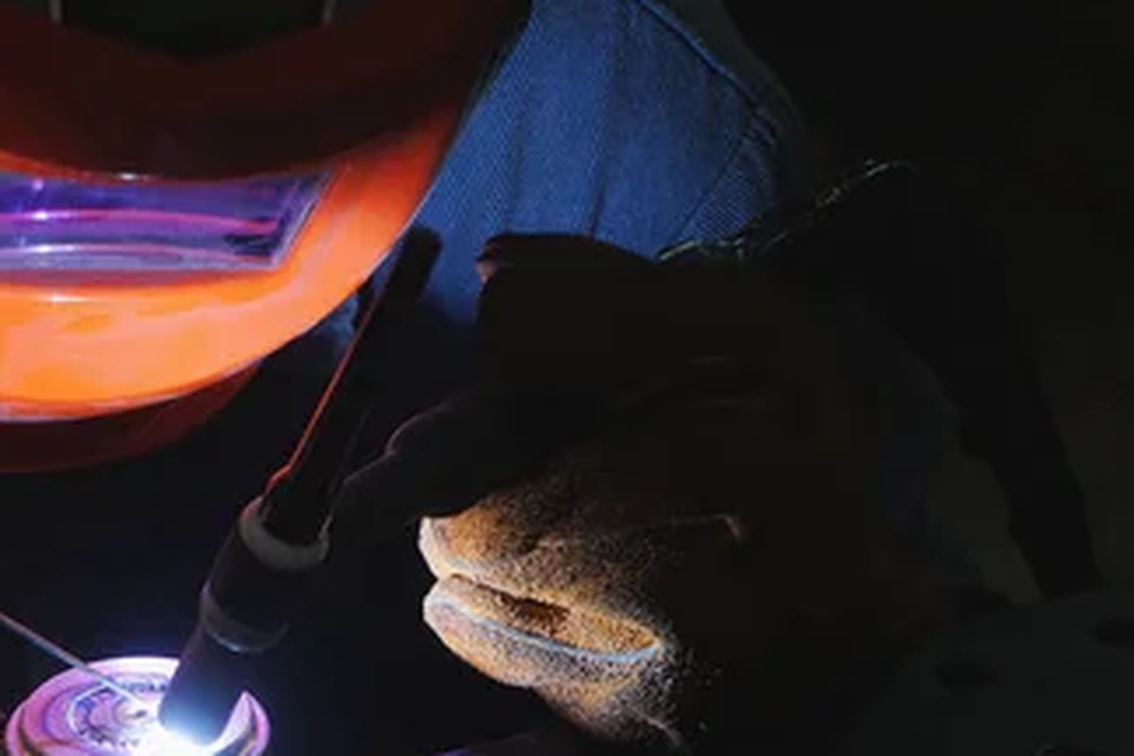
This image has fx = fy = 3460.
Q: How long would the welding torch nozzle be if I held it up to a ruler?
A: About 5.7 centimetres.
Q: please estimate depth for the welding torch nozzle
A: About 89.0 centimetres.
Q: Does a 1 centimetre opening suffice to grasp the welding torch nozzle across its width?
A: No.
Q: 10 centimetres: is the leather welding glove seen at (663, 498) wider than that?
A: Yes.
